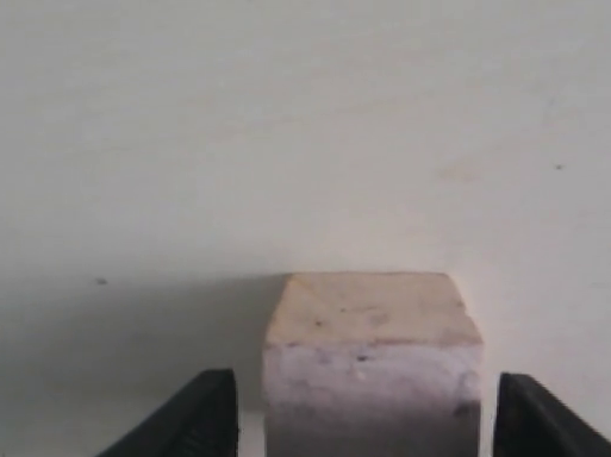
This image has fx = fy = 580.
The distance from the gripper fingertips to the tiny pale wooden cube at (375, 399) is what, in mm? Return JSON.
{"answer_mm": 17}
